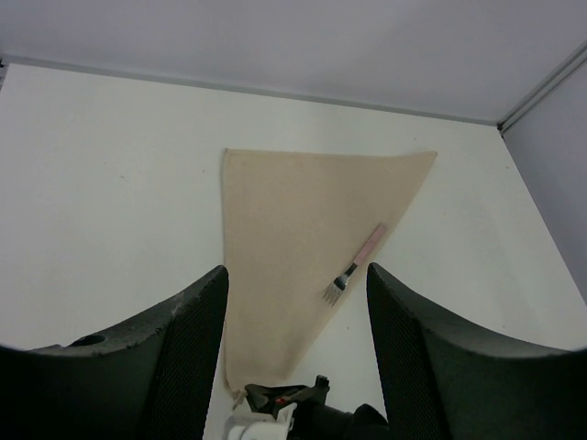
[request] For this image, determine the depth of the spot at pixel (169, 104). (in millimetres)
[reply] It's roughly 672 mm from the lens.
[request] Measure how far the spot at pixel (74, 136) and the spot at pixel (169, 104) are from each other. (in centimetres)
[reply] roughly 17.3 cm
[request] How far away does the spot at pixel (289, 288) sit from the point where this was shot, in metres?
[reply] Its depth is about 0.571 m.
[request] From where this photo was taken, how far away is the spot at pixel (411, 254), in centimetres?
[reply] 67.4 cm or so.
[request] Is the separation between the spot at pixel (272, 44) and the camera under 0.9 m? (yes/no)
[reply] Yes
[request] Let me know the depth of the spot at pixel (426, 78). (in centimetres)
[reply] Its depth is about 81.4 cm.
